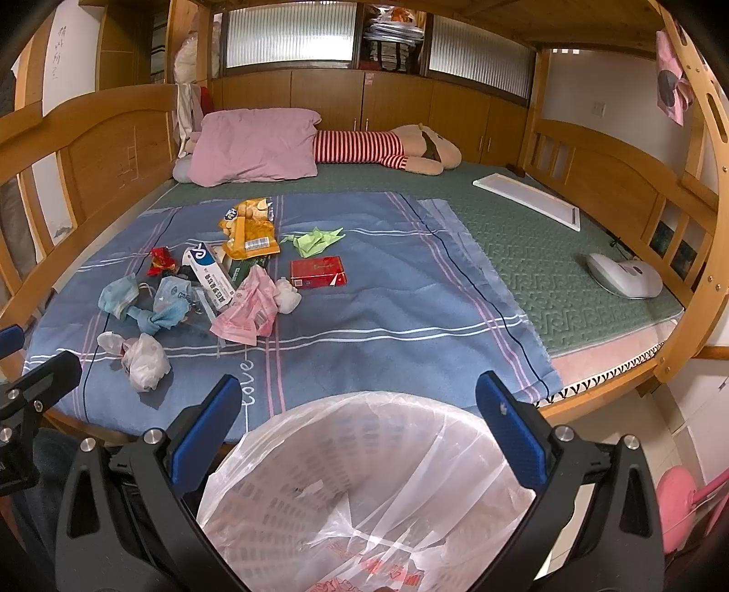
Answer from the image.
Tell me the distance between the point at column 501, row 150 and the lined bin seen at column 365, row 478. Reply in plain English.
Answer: Just about 73.9 inches.
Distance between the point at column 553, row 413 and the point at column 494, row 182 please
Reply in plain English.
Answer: Around 43.7 inches.
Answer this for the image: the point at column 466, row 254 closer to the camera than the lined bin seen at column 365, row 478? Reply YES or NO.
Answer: NO
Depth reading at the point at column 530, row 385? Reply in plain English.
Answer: It's 13.3 inches away.
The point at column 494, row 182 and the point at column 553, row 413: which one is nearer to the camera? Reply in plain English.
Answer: It looks like the point at column 553, row 413 is nearer.
